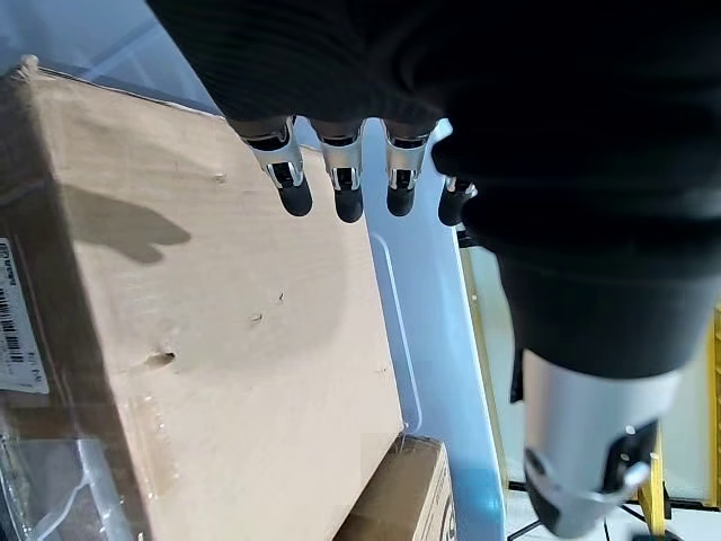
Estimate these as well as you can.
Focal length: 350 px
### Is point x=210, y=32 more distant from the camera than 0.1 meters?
no

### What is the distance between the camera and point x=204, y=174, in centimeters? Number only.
16.5

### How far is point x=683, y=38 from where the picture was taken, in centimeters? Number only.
4.0

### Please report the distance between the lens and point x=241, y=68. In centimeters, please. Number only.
7.4

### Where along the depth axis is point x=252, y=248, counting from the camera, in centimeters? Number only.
19.3

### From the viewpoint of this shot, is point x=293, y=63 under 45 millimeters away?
no

